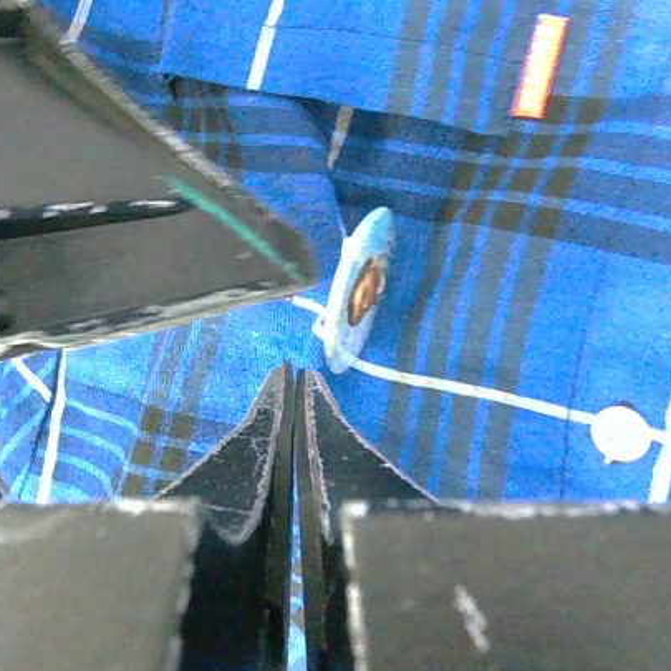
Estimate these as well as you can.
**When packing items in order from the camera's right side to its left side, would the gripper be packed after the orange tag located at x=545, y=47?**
Yes.

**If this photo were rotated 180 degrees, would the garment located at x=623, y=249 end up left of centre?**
Yes.

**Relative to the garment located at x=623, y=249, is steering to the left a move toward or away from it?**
Away from.

